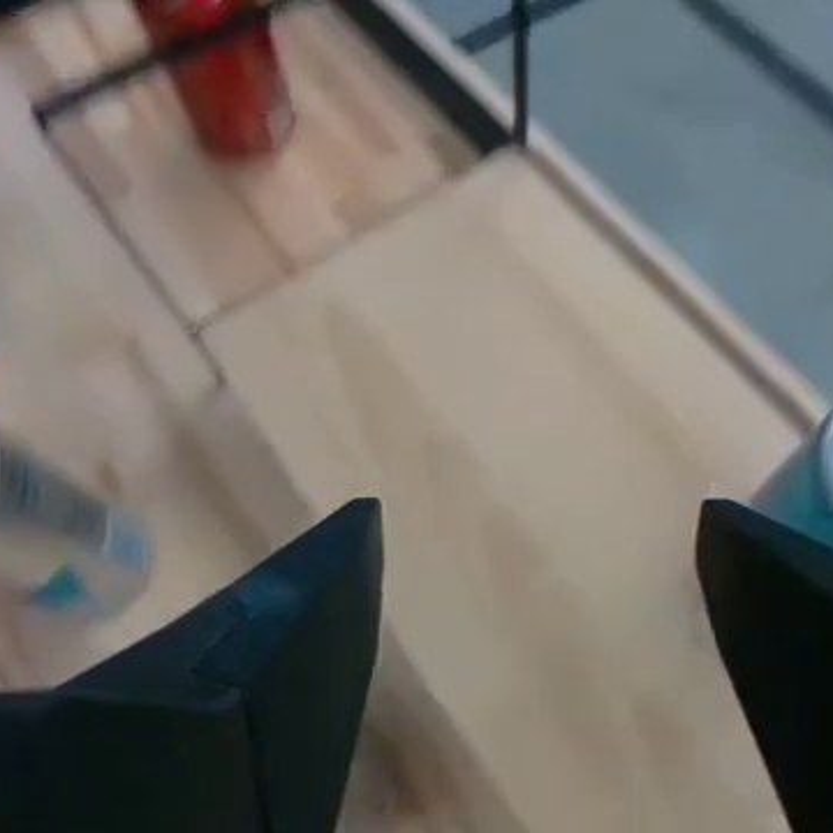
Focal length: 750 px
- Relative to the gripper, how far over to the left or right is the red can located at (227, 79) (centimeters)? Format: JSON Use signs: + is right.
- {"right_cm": -15.5}
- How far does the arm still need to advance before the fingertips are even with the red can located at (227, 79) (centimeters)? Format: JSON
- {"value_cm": 35.0}
